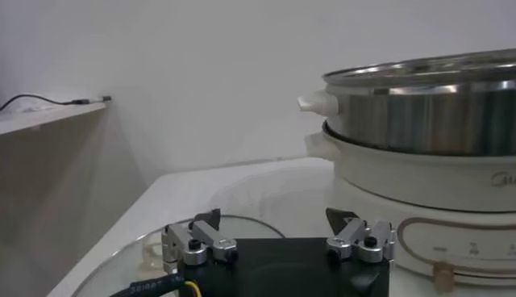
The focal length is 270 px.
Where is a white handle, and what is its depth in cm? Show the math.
Pixel: (319, 103)
Opposite edges: (297, 103), (338, 103)
Span in the image = 338 - 297 = 41 px
True span ≈ 4.9 cm
Depth = focal length × true span / span in the image = 270 × 4.9 / 41 = 32.3 cm
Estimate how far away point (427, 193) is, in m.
0.256
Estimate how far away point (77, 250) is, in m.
0.793
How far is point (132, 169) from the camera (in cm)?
71.4
